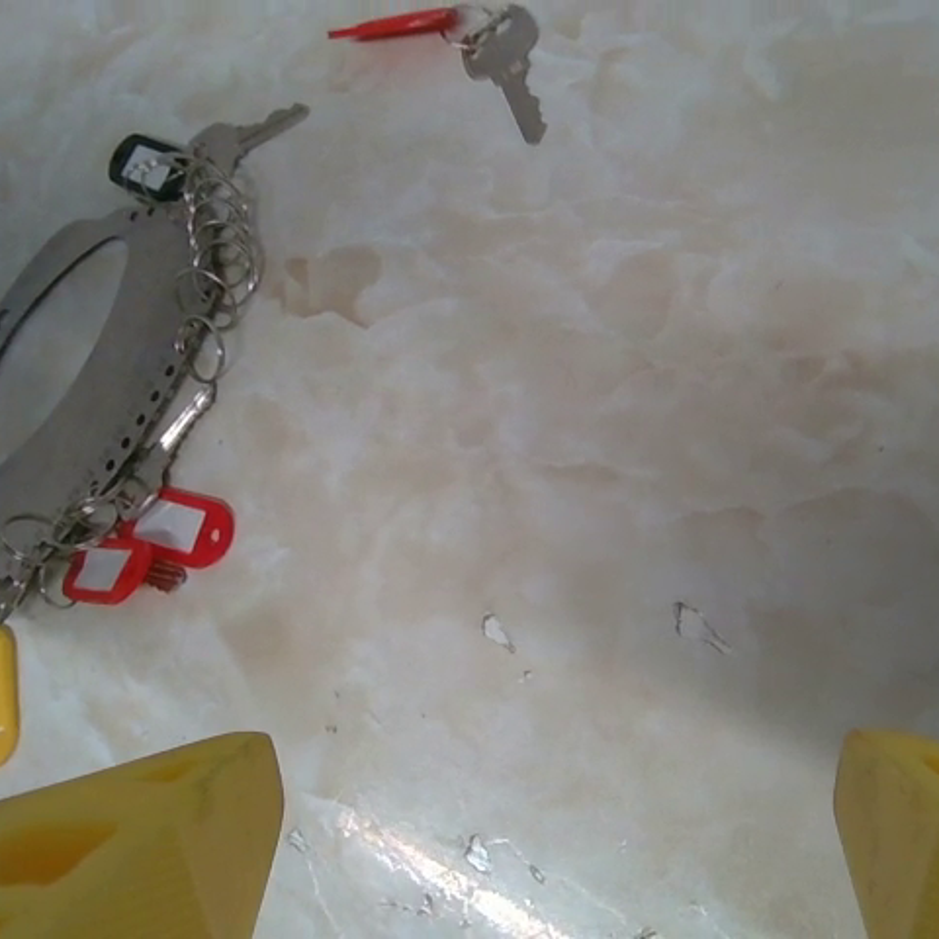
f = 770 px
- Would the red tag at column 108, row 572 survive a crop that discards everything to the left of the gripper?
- No
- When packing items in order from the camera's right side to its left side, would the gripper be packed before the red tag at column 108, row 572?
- Yes
